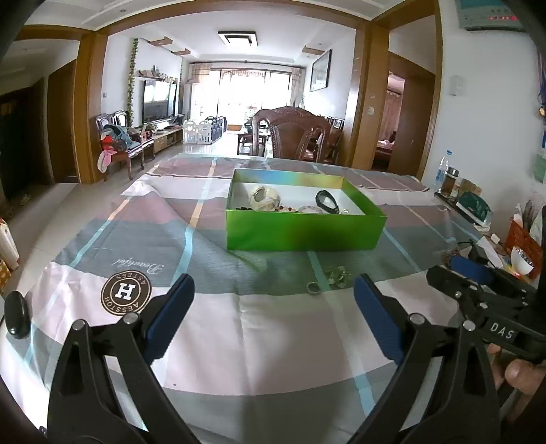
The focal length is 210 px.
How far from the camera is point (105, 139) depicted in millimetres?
2050

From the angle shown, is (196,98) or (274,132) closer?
(274,132)

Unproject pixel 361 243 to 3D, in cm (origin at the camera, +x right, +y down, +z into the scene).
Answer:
(15.8, 4.9, 35.5)

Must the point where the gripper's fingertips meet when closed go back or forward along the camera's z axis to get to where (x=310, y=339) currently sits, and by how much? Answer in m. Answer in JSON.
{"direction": "forward", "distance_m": 0.075}

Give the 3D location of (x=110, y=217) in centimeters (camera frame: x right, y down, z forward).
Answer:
(-35.4, 0.2, 35.4)

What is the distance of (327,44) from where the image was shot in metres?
2.863

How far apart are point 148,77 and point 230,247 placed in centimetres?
458.2

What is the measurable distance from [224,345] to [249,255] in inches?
6.06

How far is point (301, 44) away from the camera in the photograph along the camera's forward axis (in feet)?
10.622

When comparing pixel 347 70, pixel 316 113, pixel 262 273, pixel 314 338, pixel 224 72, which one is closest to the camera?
pixel 314 338

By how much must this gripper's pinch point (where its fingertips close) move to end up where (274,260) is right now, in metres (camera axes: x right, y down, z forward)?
(0.002, 0.032, 0.189)

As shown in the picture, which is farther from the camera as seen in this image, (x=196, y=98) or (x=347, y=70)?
(x=196, y=98)

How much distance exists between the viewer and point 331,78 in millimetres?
3082

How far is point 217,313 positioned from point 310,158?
8.690 ft

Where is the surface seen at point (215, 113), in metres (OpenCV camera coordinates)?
(-1.636, -2.914, 5.281)

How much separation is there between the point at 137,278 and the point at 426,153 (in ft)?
5.244

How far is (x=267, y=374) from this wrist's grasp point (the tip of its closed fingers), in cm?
12.7

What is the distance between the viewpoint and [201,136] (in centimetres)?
450.1

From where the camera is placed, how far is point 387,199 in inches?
24.03

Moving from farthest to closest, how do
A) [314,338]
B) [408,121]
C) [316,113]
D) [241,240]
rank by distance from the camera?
[316,113] > [408,121] > [241,240] > [314,338]

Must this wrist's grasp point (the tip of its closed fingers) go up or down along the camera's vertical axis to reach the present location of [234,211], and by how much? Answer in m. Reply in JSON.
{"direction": "up", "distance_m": 0.041}

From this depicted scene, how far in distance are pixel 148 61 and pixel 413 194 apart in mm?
4776

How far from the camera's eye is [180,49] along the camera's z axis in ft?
11.157

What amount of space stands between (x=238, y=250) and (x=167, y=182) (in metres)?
0.354

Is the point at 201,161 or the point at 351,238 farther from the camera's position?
the point at 201,161

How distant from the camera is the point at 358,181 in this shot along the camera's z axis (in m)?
0.740

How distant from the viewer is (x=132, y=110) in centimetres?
288.1
